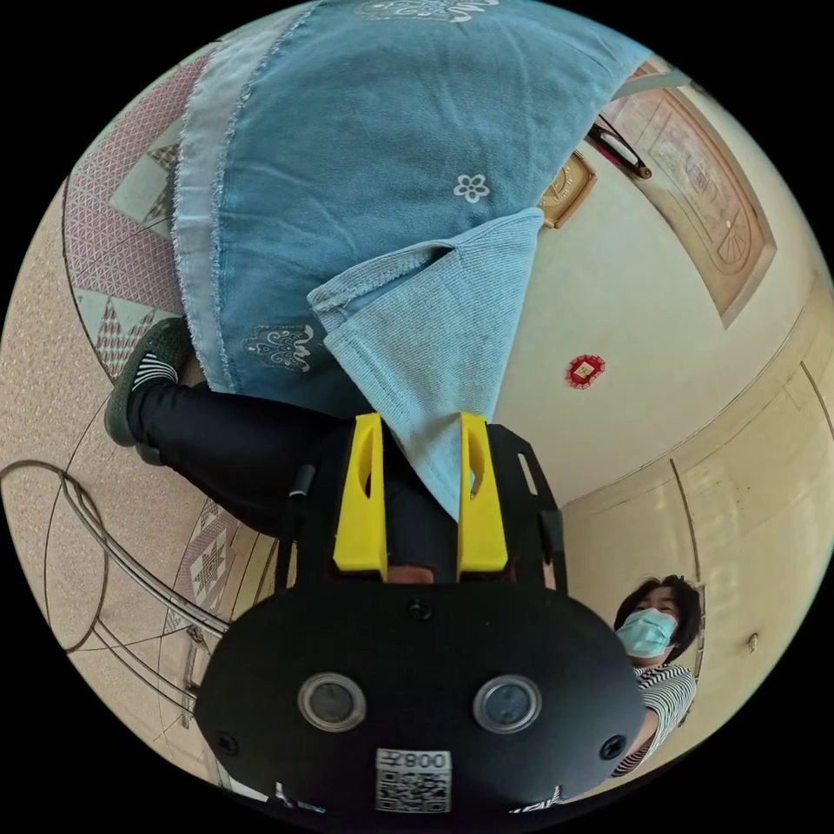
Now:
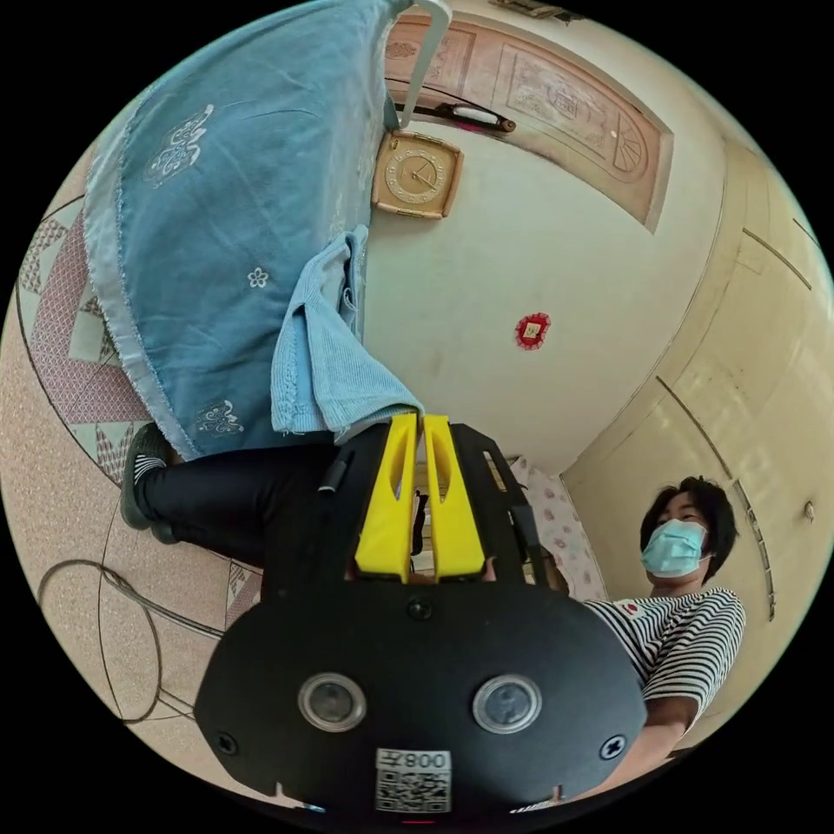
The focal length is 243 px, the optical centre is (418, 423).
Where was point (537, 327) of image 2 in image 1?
[590, 369]
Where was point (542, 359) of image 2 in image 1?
[581, 401]
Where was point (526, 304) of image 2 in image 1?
[590, 344]
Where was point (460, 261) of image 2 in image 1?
[552, 278]
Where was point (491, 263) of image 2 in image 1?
[578, 293]
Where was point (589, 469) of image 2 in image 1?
[574, 517]
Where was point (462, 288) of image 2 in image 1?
[541, 304]
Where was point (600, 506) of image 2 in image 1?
[571, 555]
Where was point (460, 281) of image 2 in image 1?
[542, 296]
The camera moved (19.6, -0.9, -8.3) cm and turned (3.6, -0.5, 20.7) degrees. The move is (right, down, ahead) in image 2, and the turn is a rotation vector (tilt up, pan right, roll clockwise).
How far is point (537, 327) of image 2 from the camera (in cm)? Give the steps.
Same point in image 1: (590, 369)
Lens distortion: too large to triangulate
Estimated depth ≈ 165.4 cm
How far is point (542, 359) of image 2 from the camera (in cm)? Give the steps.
Same point in image 1: (581, 401)
Lens distortion: too large to triangulate
Estimated depth ≈ 187.6 cm
